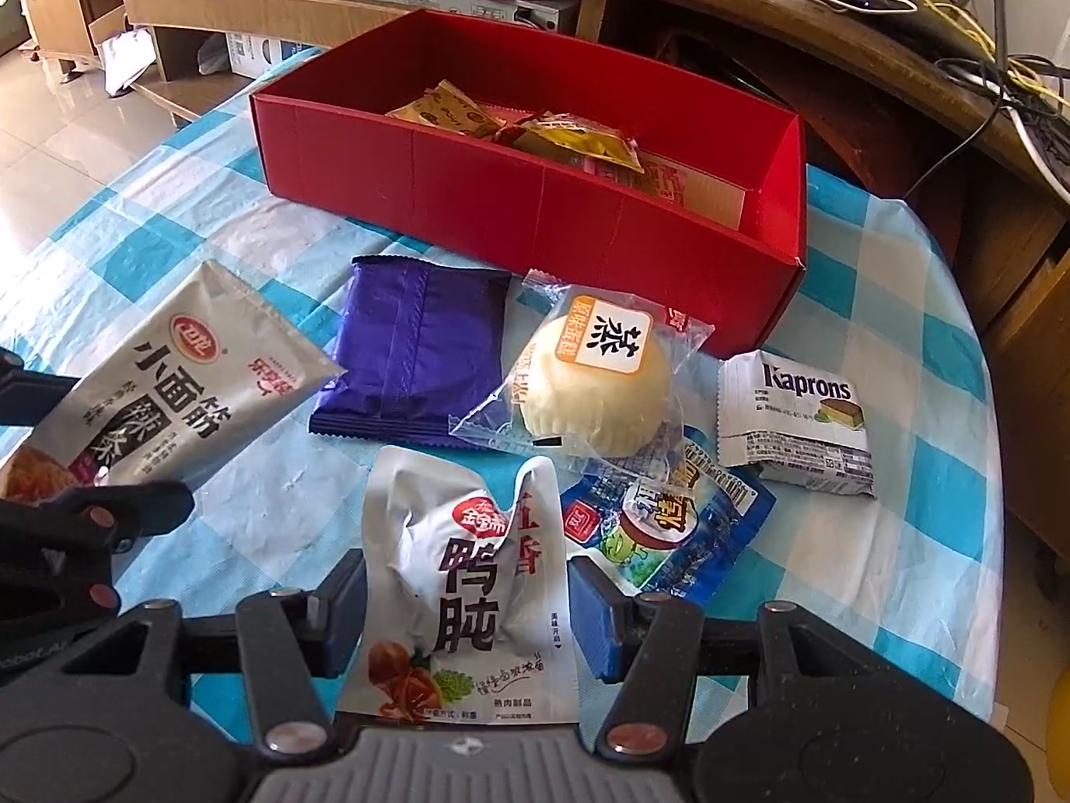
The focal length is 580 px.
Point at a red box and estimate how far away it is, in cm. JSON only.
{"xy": [509, 208], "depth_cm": 25.1}
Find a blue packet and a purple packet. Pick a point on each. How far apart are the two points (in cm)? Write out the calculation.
Blue packet: at (678, 545), depth: about 19.5 cm
Purple packet: at (419, 342), depth: about 24.6 cm
Gap across the image: about 12.4 cm
Depth gap = 24.6 - 19.5 = 5.1 cm
Total distance = sqrt(gap across the image^2 + depth gap^2) = sqrt(12.4^2 + 5.1^2) = 13.4 cm
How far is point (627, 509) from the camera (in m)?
0.207
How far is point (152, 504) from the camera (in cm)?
15.0
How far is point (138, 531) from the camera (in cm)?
14.4
